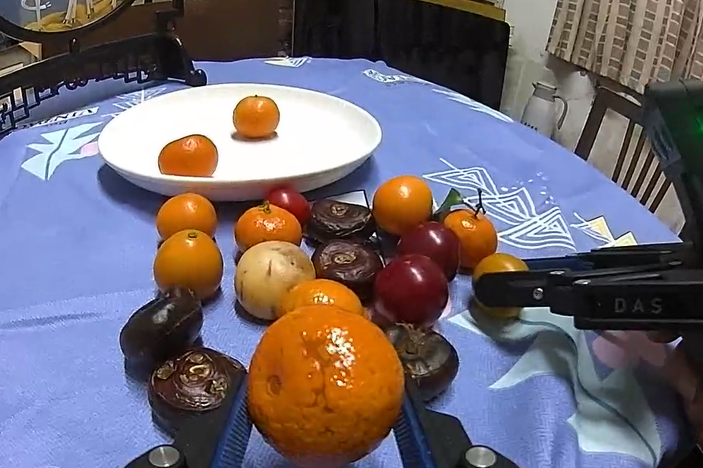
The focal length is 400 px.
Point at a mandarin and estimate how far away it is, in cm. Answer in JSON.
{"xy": [324, 378], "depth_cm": 9.1}
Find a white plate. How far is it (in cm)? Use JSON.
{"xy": [324, 136], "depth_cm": 38.4}
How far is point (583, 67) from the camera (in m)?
1.170
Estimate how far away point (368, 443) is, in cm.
9.2
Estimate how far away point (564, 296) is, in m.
0.151
